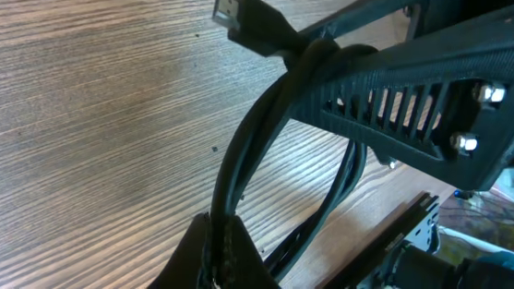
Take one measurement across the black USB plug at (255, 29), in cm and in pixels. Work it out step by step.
True size: about 2.0 cm
Edges: (246, 46), (270, 6)
Size in the image = sqrt((270 - 246)^2 + (46 - 6)^2) = 47 px
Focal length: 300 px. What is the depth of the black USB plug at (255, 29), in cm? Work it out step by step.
Depth = focal length * true size / size in the image = 300 * 2.0 / 47 = 12.8 cm
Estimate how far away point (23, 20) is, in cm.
16.6
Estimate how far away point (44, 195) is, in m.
0.186
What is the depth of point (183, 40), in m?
0.220
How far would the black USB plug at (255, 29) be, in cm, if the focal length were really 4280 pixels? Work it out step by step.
Depth = focal length * true size / size in the image = 4280 * 2.0 / 47 = 182.1 cm
